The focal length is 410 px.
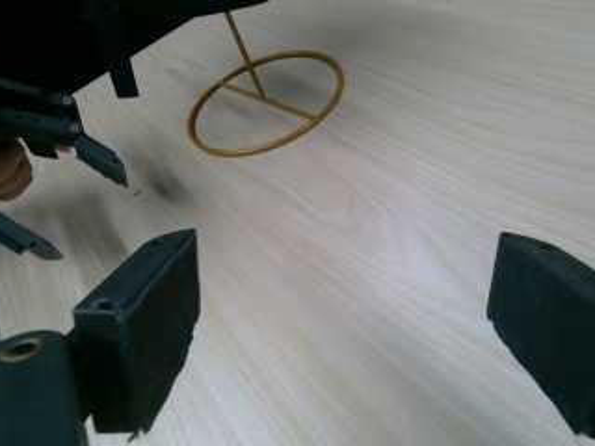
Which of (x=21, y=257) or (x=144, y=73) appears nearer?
(x=21, y=257)

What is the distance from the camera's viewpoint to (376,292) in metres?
0.228

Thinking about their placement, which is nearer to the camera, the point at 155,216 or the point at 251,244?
the point at 251,244

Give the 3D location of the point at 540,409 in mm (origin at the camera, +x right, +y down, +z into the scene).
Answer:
(103, 80, 169)

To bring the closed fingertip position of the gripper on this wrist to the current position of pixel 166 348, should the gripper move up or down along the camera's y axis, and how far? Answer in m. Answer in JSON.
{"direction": "down", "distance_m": 0.018}

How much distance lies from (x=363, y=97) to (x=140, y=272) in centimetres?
30.8

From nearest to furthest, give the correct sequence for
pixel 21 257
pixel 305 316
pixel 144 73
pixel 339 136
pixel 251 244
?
pixel 305 316
pixel 251 244
pixel 339 136
pixel 21 257
pixel 144 73

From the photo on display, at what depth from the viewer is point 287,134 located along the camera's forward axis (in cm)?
34.8

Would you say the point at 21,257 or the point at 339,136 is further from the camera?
the point at 21,257

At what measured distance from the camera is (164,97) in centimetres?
47.0

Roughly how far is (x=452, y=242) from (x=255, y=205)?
144 mm

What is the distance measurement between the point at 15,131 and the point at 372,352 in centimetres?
27.4

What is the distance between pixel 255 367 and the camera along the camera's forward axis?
0.733ft

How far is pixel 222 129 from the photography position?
38.7cm

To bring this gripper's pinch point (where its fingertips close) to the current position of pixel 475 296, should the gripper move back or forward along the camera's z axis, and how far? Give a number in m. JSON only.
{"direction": "forward", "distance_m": 0.096}

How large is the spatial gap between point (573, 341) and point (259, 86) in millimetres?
353

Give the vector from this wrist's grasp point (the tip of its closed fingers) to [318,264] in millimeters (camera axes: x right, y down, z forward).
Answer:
(3, 20, 141)

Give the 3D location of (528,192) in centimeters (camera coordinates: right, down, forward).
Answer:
(13.8, -1.8, 23.7)

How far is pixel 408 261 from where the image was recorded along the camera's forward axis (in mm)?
234

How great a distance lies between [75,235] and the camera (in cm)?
35.6

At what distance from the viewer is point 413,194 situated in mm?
264

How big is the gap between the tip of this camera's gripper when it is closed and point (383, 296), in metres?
0.124

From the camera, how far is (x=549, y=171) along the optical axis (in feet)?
0.795

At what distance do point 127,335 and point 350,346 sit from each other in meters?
0.166

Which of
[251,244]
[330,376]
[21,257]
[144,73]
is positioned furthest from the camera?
[144,73]

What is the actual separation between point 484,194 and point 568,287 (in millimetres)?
188

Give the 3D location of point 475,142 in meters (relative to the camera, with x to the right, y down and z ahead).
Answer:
(0.122, -0.056, 0.275)
